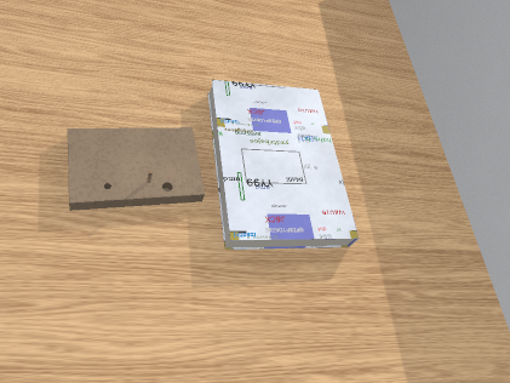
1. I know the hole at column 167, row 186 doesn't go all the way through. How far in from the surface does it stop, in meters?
0.013
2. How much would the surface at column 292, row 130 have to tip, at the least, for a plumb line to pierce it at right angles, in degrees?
0
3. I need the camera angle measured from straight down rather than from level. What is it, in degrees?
34
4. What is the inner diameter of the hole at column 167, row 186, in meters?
0.011
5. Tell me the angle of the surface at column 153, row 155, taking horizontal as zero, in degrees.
0
